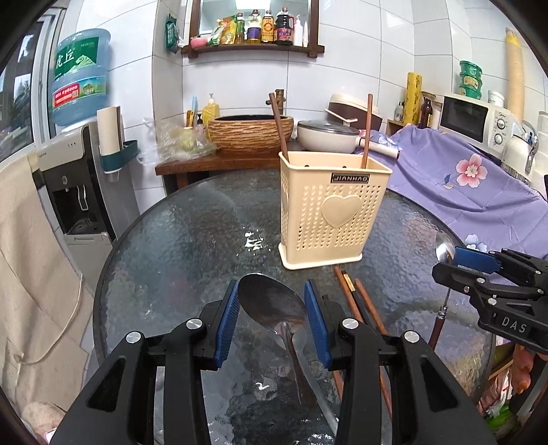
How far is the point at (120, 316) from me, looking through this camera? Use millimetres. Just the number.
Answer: 214
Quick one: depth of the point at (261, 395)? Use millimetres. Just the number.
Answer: 160
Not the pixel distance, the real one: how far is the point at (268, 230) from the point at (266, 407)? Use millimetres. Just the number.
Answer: 295
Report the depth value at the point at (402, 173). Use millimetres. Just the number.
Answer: 740
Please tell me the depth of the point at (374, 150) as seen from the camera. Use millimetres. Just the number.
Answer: 766
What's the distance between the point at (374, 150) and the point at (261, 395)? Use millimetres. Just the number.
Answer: 896
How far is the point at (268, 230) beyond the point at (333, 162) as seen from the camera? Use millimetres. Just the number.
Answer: 103
